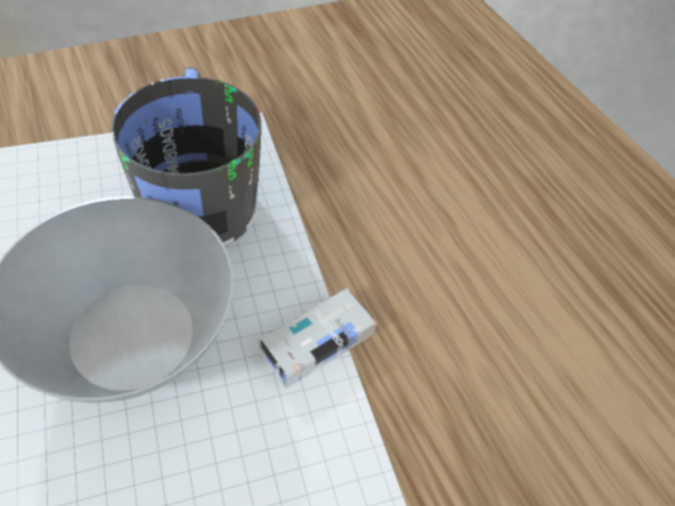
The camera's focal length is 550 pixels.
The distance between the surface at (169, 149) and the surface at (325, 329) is 15.6 cm.
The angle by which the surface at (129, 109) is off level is 88°.
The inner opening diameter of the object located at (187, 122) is 7.6 cm.
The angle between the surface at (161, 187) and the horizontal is 88°.
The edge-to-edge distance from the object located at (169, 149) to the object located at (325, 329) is 6.9 cm.
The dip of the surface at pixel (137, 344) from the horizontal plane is 0°.
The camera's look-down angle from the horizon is 52°.
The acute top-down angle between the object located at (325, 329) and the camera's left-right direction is 37°.
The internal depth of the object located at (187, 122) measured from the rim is 6.1 cm.
